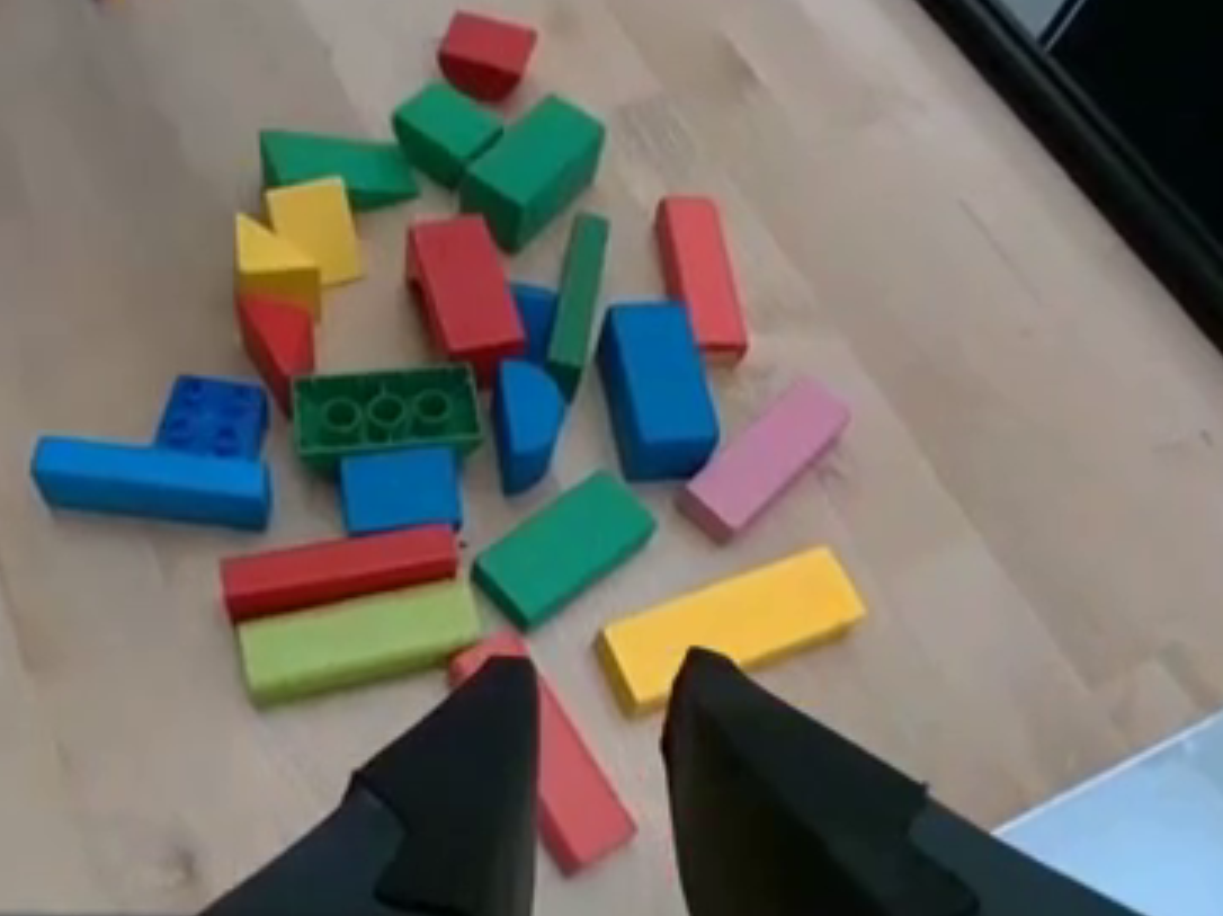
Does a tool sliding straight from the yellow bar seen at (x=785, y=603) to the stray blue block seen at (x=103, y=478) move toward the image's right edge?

no

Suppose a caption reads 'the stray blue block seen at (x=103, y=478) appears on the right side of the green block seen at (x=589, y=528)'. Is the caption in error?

yes

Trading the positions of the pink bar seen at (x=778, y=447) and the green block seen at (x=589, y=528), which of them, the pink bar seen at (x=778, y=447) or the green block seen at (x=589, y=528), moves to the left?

the pink bar

